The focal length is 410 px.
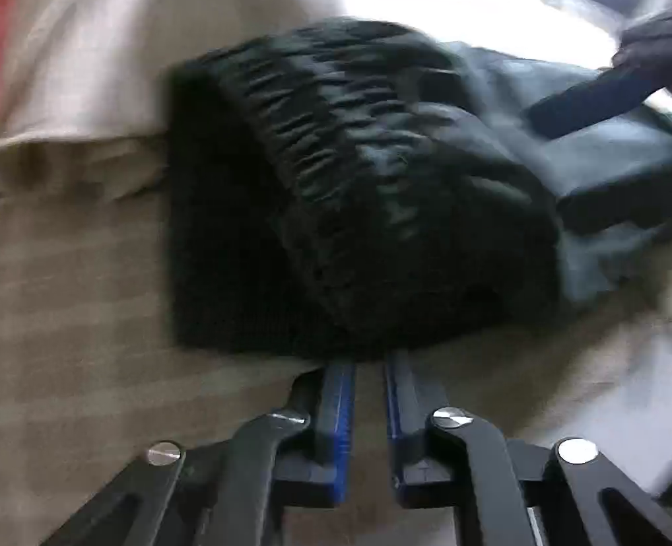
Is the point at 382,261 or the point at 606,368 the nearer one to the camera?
the point at 382,261

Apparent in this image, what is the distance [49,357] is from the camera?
0.119 meters

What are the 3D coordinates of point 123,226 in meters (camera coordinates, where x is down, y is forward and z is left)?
(-0.017, 0.153, 0.090)

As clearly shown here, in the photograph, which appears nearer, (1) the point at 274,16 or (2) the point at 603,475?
(2) the point at 603,475

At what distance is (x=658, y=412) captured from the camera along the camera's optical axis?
0.519 feet

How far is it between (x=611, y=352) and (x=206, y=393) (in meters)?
0.189

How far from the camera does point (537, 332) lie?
17.0 cm

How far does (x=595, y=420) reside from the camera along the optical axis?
151 millimetres

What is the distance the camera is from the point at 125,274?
0.144 m

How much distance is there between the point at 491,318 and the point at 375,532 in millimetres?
96

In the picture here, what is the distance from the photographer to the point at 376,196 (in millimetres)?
109

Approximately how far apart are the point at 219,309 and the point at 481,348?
10.5 cm

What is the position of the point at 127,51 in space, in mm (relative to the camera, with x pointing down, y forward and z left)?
(-89, 135, 90)

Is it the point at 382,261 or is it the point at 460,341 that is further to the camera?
the point at 460,341

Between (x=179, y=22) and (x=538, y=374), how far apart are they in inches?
8.69

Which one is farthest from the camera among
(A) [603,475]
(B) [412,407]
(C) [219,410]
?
(C) [219,410]

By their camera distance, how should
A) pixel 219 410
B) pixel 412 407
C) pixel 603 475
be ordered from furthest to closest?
1. pixel 219 410
2. pixel 412 407
3. pixel 603 475

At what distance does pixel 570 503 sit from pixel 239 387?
0.109 m

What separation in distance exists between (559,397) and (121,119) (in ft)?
0.731

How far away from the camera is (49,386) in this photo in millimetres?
114

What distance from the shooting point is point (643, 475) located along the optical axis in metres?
0.138

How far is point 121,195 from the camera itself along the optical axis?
157 mm

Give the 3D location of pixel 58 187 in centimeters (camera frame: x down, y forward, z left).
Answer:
(-3.5, 15.3, 12.9)
